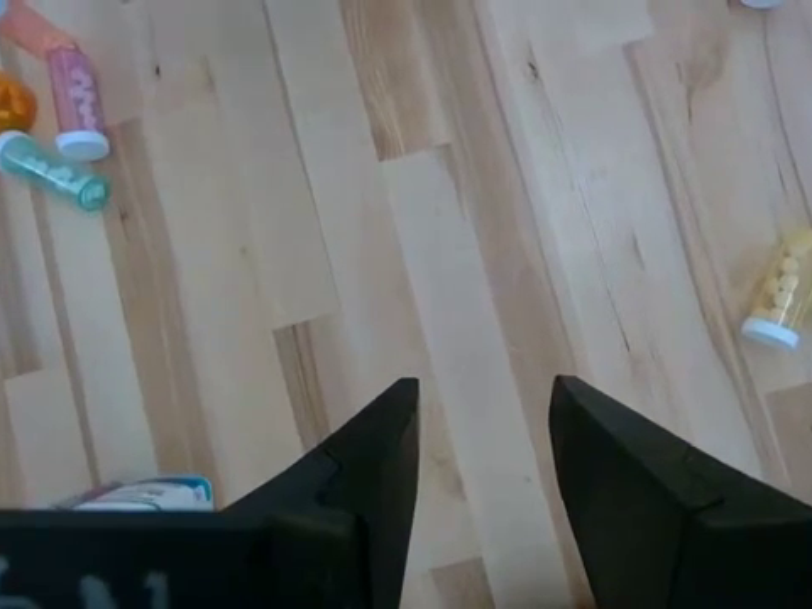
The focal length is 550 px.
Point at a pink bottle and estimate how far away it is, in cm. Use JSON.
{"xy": [83, 144], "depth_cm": 32.1}
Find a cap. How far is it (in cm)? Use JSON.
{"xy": [760, 330], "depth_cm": 28.7}
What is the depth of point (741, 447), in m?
0.302
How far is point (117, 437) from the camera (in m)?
0.332
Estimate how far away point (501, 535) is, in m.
0.311
